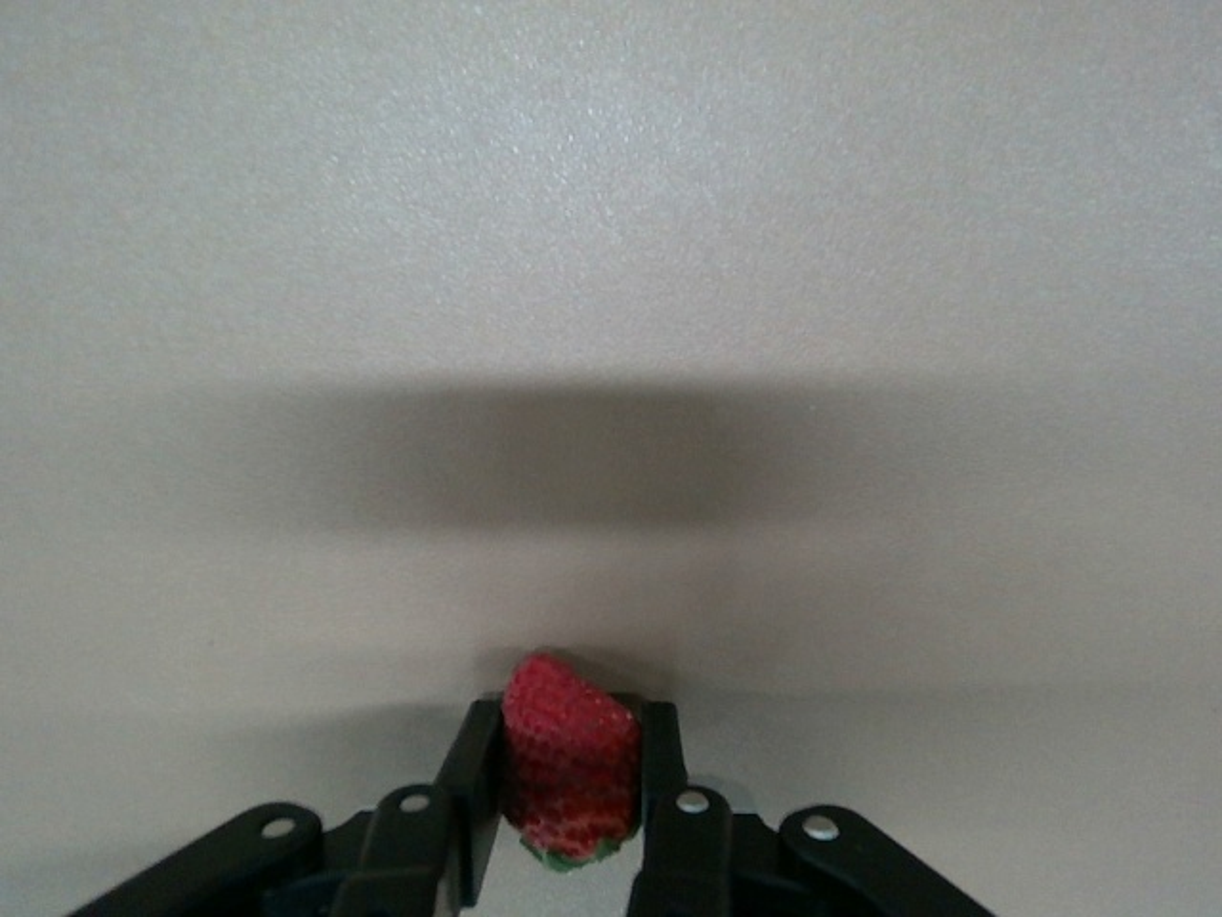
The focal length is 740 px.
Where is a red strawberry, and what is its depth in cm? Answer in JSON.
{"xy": [569, 736], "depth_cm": 13.9}
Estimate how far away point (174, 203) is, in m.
0.133
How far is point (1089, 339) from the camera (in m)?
0.143
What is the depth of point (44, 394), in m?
0.140
